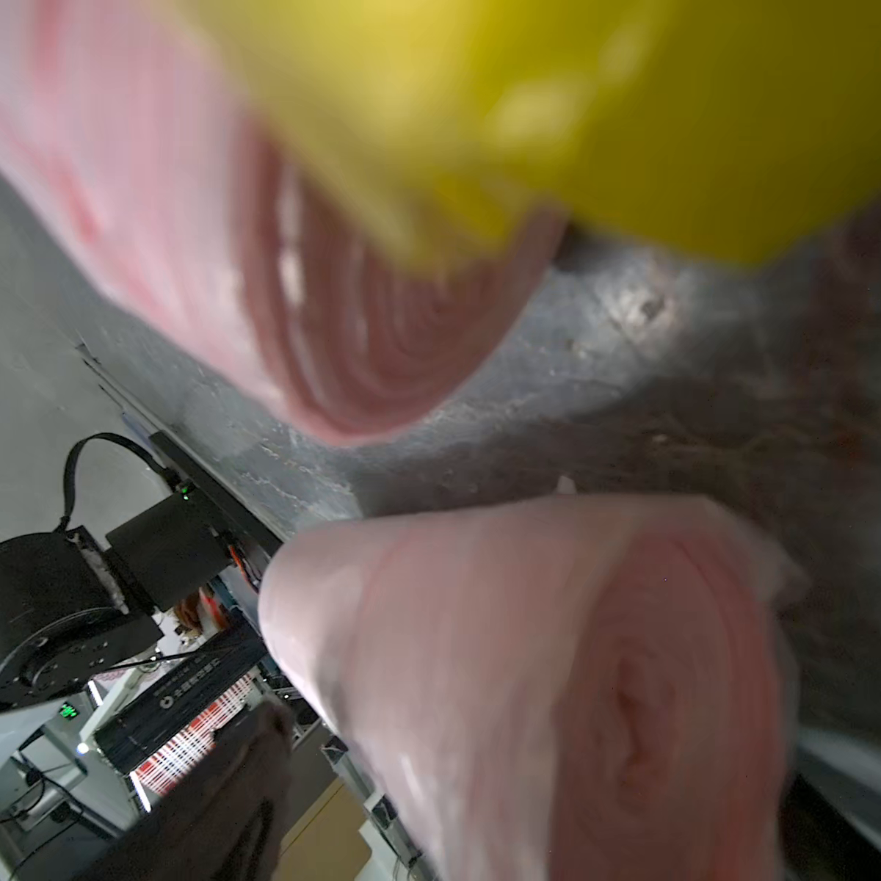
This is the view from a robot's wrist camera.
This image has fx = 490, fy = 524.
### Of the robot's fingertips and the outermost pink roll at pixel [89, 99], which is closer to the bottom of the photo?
the robot's fingertips

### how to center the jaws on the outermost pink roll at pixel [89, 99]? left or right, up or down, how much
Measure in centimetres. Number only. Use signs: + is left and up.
(3.0, 9.3)

